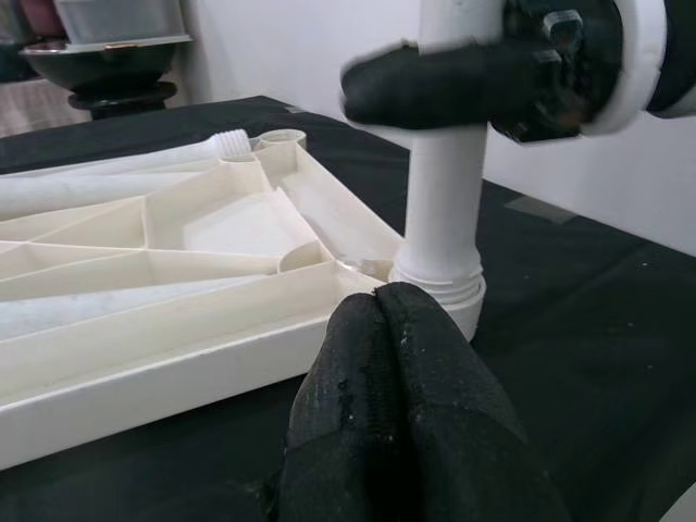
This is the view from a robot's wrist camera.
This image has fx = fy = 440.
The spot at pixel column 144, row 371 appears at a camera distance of 202 mm.
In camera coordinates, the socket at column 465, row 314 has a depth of 247 mm.
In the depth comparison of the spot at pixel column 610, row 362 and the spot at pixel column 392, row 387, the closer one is the spot at pixel column 392, row 387.
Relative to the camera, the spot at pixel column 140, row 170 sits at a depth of 444 mm.
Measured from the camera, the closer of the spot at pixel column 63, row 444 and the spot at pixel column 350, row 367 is the spot at pixel column 350, row 367.
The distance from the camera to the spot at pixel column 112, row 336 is 217 mm.
